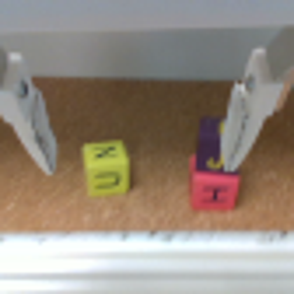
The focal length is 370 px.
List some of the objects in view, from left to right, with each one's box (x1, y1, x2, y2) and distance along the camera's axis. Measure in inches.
- yellow letter cube: [84, 140, 130, 196], 11.7 in
- red letter cube: [189, 154, 238, 210], 11.4 in

